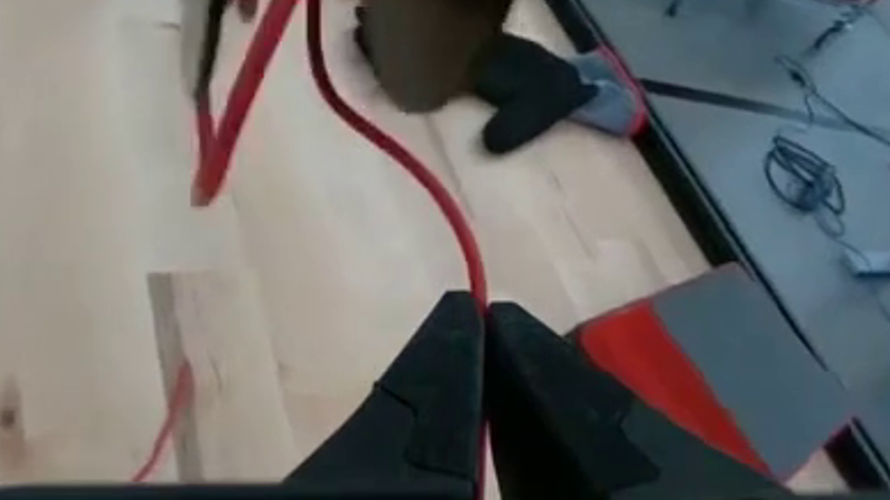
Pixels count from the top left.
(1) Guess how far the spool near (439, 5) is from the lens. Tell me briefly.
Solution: 9.2 cm or so.
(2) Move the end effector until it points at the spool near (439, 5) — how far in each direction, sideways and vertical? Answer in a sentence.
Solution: You'd go 0.7 cm left and 4.6 cm up.
